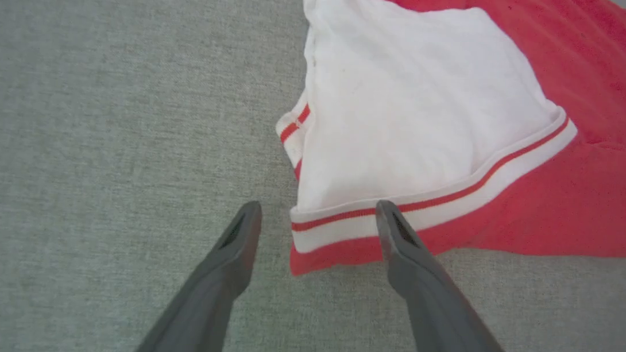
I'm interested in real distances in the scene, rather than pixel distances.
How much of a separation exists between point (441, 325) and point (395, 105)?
0.102 metres

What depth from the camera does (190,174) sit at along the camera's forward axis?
12.5 centimetres

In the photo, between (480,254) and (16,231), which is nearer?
(16,231)

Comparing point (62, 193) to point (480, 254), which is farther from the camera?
point (480, 254)

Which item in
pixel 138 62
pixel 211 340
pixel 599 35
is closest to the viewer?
pixel 211 340

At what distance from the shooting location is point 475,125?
14.0 cm

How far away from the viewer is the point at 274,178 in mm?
130

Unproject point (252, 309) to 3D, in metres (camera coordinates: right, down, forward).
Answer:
(-0.026, 0.057, 0.119)

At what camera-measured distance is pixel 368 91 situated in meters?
0.136

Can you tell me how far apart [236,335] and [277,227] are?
0.048 meters

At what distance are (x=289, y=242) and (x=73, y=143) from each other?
99mm

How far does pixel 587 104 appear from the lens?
177 millimetres

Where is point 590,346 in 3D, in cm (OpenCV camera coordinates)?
(16.9, 10.4, 14.8)

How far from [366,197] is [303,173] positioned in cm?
2.9

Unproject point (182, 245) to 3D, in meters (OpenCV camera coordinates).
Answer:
(-0.054, 0.029, 0.119)

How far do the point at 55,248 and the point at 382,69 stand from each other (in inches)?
6.34

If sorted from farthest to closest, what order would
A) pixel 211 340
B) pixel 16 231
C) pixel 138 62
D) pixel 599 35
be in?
pixel 599 35, pixel 138 62, pixel 16 231, pixel 211 340

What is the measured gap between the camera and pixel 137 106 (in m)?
0.128

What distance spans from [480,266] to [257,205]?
0.401 ft

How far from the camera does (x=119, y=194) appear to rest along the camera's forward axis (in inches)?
4.67

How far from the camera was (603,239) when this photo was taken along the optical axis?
0.502 ft

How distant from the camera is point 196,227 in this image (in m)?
0.121
